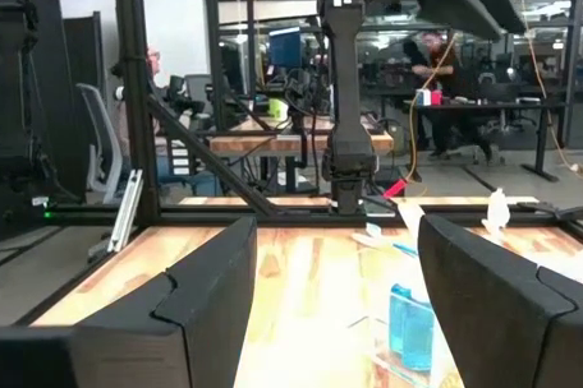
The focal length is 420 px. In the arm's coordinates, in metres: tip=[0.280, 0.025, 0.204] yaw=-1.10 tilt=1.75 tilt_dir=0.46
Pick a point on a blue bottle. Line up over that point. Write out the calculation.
Blue bottle: pixel (402, 292)
Going straight down, the gripper lands: below the picture
Error right in the picture ≈ 0.070 m
Error up in the picture ≈ 0.253 m
Picture right, in the arm's axes = (cos(yaw), sin(yaw)) = (cos(-1.10), sin(-1.10)) = (0.454, -0.891)
Picture up, in the arm's axes = (-sin(yaw), cos(yaw)) = (0.891, 0.454)
Move = error right × picture right + error up × picture up = 0.070 × (0.454, -0.891) + 0.253 × (0.891, 0.454) = (0.257, 0.052) m
Target = tip + move = (0.280, 0.025) + (0.257, 0.052) = (0.537, 0.077) m
Length of the move = √(0.257² + 0.052²) = 0.262 m
Lined up before the move (within 0.02 m)? 0.262 ≥ 0.02, so no
